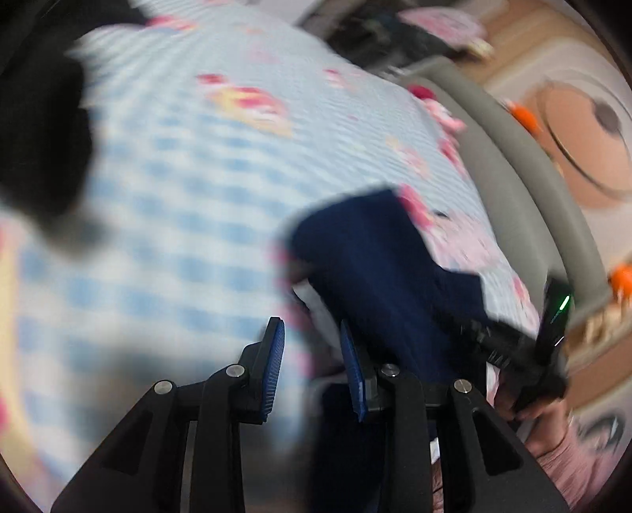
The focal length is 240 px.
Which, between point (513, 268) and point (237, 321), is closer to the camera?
point (237, 321)

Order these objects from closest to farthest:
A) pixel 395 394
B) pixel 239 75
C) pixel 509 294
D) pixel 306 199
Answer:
1. pixel 395 394
2. pixel 306 199
3. pixel 239 75
4. pixel 509 294

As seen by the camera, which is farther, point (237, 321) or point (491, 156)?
point (491, 156)

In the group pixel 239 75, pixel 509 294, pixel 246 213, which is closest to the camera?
pixel 246 213

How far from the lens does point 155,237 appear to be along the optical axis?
10.3 centimetres

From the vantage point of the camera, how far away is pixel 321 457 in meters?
0.100

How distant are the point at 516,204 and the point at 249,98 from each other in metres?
0.991

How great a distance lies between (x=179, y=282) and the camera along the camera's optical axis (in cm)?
10.3

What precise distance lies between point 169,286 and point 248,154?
0.125 metres

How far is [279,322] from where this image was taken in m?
0.112

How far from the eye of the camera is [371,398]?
0.066 m

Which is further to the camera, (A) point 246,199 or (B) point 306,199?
(B) point 306,199

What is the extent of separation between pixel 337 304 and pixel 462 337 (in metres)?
0.125

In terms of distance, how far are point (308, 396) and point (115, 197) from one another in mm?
148

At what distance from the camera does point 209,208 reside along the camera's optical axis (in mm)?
132

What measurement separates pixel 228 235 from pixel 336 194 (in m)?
0.133

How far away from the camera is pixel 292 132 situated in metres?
0.243

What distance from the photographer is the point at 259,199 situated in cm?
16.2

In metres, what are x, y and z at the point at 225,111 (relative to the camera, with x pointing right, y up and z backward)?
(-0.079, 0.140, -0.186)

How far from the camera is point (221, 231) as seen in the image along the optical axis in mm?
131

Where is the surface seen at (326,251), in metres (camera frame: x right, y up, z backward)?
(0.008, 0.006, -0.132)

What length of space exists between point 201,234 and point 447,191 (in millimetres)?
672

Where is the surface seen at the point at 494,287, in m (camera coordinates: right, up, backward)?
(0.384, -0.051, -0.404)
